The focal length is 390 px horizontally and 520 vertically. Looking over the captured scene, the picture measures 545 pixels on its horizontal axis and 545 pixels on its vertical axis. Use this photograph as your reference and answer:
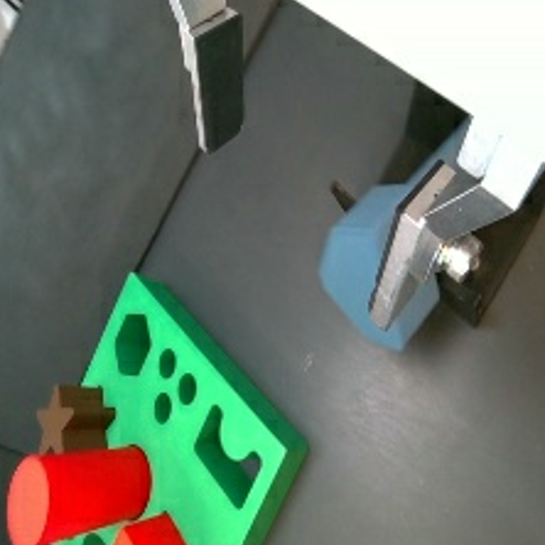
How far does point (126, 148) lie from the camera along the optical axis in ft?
1.463

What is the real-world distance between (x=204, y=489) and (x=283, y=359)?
11.3 centimetres

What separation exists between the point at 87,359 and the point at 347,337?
0.337m

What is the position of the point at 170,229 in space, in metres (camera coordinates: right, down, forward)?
(-0.124, -0.039, 0.469)

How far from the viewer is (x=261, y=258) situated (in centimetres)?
40.3

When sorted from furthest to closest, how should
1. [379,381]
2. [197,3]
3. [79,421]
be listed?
[79,421]
[379,381]
[197,3]

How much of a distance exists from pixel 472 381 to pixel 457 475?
54 mm

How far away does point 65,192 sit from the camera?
17.38 inches

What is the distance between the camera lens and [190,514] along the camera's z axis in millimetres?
330

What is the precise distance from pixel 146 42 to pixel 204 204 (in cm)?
14.8

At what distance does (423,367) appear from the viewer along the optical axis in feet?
1.026

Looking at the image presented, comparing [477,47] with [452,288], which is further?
[452,288]

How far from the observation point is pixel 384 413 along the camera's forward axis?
0.320 meters

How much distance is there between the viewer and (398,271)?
0.395ft

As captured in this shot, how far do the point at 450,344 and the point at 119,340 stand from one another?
1.076 ft

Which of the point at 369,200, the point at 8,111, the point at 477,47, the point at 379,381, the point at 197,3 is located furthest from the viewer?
the point at 8,111

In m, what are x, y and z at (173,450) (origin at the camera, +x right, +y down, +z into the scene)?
(-0.092, 0.123, 0.350)

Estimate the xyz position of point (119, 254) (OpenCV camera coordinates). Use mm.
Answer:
(-188, -17, 468)

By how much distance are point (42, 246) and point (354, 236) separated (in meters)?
0.391

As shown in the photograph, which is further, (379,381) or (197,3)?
(379,381)

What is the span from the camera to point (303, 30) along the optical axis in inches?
16.99

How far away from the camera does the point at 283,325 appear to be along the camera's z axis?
0.377m
